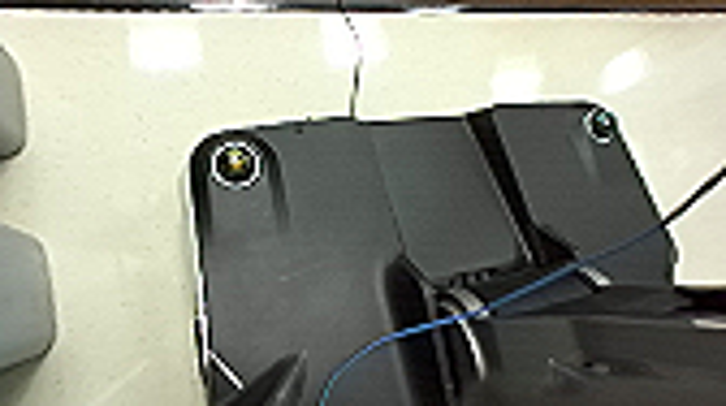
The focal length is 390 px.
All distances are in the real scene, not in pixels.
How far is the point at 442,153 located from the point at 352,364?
1.029ft

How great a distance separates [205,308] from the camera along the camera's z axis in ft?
1.30

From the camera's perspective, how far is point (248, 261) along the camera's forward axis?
0.42 metres

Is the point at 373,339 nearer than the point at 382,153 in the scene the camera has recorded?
Yes

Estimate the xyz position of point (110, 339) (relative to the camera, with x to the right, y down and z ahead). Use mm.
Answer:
(-375, 202, 581)

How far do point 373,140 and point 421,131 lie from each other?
0.249 ft

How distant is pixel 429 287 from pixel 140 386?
0.59m

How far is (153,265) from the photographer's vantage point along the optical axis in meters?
0.53

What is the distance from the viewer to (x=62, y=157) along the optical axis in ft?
2.03

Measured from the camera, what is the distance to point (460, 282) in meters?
0.49

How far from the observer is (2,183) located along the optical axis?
23.36 inches

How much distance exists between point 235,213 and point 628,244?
0.46m

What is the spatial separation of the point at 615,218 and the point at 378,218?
1.195 ft

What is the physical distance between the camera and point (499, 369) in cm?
35.1

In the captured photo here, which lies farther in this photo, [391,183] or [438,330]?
[391,183]

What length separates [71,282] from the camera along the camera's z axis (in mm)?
555

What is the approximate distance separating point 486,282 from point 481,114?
0.923ft

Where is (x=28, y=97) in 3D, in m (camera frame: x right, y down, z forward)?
(-0.561, -0.178, 0.656)

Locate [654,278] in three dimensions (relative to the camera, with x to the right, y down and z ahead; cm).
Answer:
(41.5, 10.7, 55.6)

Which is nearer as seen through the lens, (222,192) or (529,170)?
(222,192)

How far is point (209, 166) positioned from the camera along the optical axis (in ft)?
1.44
